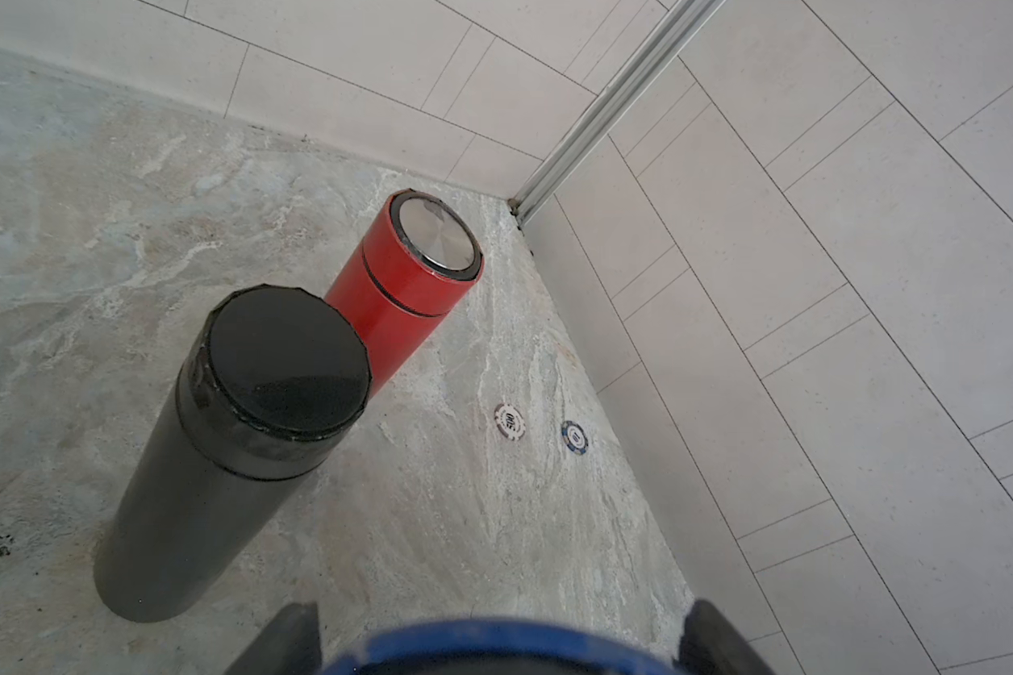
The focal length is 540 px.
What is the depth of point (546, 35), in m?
0.661
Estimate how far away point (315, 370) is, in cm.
20.0
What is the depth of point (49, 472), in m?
0.317
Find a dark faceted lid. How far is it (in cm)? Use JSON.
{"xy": [286, 349], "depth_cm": 19.7}
